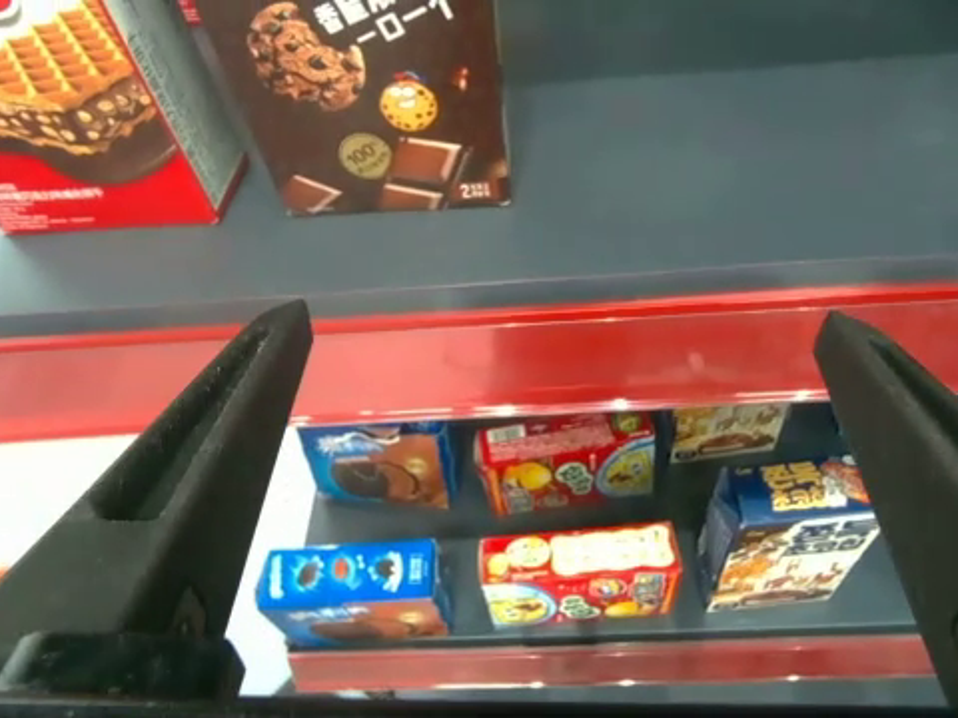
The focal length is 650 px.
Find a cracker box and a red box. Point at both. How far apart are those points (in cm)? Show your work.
Cracker box: pixel (587, 575), depth ≈ 45.8 cm
Red box: pixel (557, 461), depth ≈ 52.5 cm
Offset in the image plane ≈ 7.2 cm
Depth offset = 52.5 − 45.8 = 6.7 cm
Straight-line distance = √(offset in the image plane² + depth offset²) = √(7.2² + 6.7²) = 9.8 cm
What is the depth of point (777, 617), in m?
0.490
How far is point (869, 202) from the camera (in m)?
0.227
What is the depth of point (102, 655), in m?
0.062
